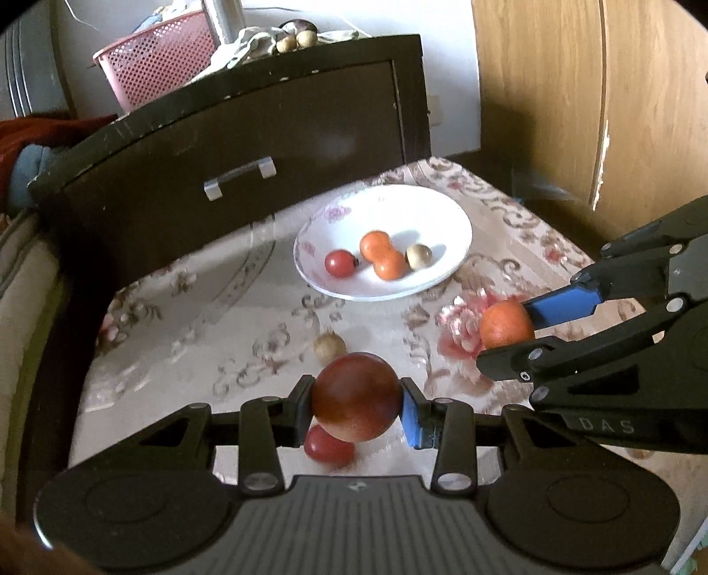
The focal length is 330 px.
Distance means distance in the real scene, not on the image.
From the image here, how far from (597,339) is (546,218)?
87.8cm

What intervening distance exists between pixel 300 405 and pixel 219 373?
8.14 inches

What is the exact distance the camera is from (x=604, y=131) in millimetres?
484

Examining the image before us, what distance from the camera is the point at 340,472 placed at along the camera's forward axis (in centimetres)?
21.5

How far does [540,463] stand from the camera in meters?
0.06

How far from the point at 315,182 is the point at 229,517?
16.77 inches

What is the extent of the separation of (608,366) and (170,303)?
1.385 feet

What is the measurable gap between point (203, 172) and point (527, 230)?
0.39 meters

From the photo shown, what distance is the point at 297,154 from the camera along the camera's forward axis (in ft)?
1.26

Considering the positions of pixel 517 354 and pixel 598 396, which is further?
pixel 517 354

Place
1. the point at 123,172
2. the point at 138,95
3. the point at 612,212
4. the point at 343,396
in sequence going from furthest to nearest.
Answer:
the point at 612,212, the point at 138,95, the point at 123,172, the point at 343,396

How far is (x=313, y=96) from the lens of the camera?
342mm

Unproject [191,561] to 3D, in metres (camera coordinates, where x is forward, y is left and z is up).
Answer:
(0.035, 0.026, -0.040)

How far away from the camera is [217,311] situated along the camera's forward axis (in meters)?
0.34

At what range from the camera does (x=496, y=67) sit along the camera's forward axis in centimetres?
66.9

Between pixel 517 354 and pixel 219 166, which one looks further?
pixel 219 166

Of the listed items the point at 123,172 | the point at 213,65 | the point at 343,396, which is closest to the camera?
the point at 343,396

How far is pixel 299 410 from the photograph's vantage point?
0.11 m

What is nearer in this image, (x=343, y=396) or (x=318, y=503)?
(x=318, y=503)

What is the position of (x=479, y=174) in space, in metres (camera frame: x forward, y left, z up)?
(0.986, -0.412, 0.440)

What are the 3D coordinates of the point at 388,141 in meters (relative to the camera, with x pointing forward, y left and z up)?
(0.419, -0.045, 0.231)

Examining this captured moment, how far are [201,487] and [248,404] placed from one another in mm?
47

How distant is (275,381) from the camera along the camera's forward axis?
0.900 feet
